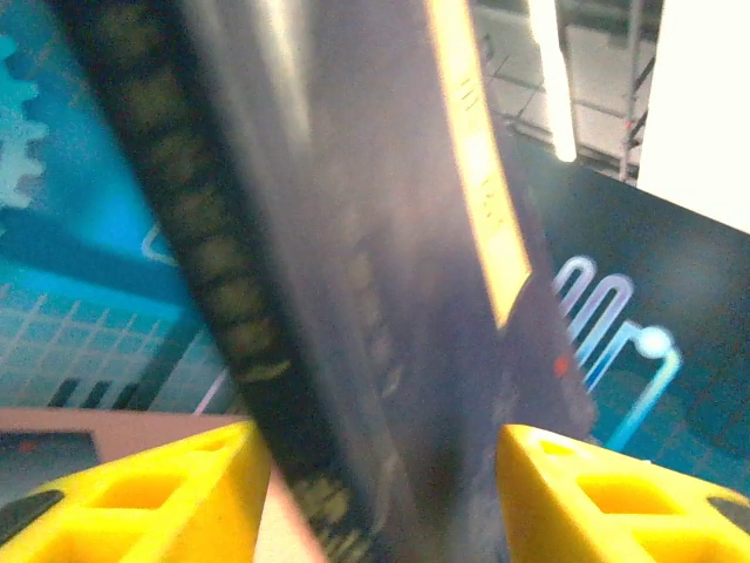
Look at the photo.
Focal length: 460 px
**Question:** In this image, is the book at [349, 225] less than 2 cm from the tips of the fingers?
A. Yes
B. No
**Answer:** B. No

